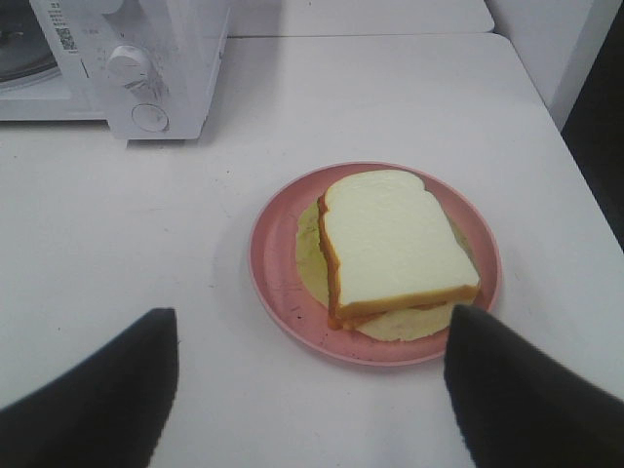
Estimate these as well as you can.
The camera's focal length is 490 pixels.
Prompt: Estimate, in the real 3D scene, the distance from the point at (208, 204) to the point at (568, 107). (Unit: millimetres) A rough figure will do.
Response: 437 mm

Prompt: Which one is deeper in the image, the point at (306, 93) or the point at (288, 170)?
Response: The point at (306, 93)

Prompt: What's the distance between the point at (288, 170) and the point at (10, 260), in millimetres? A rough figure will do.
Response: 271 mm

Prompt: What's the z-distance of the point at (413, 145) from the camera, in millimetres? A rough figure will do.
Response: 537 mm

Prompt: In three-dimensional space, how far apart are the point at (58, 126) and the point at (306, 93), in millimetres? A rough figure will do.
Response: 295 mm

